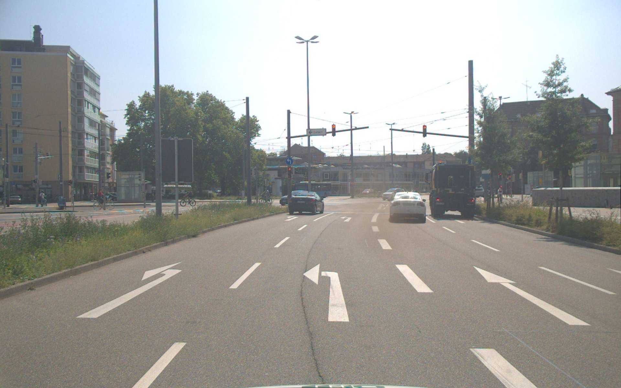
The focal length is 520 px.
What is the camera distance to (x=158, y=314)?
21.0ft

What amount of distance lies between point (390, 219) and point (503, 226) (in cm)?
612

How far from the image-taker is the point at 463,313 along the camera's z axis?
22.0ft

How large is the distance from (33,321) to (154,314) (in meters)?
1.33

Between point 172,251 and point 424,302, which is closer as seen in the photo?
point 424,302

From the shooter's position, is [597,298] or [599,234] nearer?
[597,298]

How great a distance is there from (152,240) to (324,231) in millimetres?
7455

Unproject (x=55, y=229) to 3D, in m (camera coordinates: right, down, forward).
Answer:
(-5.69, 0.80, 11.43)

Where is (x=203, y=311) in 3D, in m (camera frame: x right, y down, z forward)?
(-1.42, 1.45, 6.60)

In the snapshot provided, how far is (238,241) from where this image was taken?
15.6m

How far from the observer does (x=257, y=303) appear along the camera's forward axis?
23.5 ft

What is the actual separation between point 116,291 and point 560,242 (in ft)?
45.0

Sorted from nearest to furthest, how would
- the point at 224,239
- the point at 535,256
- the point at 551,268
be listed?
the point at 551,268 < the point at 535,256 < the point at 224,239

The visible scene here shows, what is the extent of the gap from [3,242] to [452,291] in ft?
29.0

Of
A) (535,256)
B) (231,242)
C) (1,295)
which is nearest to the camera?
(1,295)

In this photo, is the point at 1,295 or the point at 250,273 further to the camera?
the point at 250,273

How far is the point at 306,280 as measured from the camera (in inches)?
357

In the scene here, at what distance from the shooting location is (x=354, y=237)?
17259mm

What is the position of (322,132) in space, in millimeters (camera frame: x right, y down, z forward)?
(561, -4244, 39620)

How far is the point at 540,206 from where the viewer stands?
24.3 m

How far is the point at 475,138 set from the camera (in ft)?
106

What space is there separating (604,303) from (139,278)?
24.3 feet

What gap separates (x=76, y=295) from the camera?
297 inches
